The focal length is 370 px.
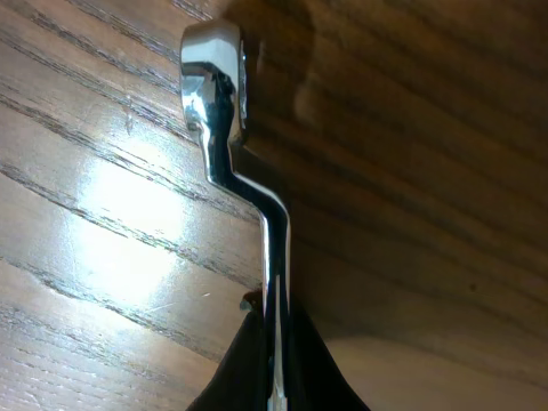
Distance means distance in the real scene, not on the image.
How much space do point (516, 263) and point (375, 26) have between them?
6.2 cm

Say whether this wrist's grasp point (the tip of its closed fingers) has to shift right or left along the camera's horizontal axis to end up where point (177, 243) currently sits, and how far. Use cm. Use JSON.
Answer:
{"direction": "left", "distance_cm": 2.2}

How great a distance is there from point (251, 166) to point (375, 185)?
0.026m

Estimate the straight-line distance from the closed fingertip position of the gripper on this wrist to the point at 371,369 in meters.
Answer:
0.031

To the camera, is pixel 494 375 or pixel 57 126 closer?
pixel 57 126

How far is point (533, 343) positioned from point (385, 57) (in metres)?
0.084

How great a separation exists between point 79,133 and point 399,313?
0.084m

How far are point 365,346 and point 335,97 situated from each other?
6.7 cm

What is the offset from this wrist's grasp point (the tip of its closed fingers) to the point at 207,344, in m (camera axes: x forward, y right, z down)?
(0.008, -0.018, 0.004)

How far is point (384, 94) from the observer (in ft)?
0.224

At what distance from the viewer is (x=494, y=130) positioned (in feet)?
0.230

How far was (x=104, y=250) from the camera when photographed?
8.9 centimetres

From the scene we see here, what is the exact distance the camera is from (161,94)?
71 mm

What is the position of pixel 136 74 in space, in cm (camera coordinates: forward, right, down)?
(6.9, -2.6, -2.5)

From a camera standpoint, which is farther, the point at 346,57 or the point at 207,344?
the point at 207,344

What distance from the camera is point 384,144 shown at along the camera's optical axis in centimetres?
7.3

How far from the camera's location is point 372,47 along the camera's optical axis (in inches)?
2.54

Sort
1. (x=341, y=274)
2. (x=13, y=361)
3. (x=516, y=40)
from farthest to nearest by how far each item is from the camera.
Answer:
(x=13, y=361), (x=341, y=274), (x=516, y=40)

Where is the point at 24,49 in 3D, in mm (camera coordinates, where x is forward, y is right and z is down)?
(68, -46, -29)

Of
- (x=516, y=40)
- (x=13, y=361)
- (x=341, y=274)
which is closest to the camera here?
(x=516, y=40)

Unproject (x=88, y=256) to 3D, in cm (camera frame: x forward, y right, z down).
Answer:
(9.0, -4.5, 1.2)

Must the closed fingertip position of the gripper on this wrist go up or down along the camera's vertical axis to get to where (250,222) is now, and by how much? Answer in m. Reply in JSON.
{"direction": "up", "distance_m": 0.031}

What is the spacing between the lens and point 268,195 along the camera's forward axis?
0.077 m

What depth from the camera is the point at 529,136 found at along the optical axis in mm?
70

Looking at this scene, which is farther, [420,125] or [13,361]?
[13,361]

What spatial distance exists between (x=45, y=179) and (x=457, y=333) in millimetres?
106

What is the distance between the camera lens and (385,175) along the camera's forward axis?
76 mm
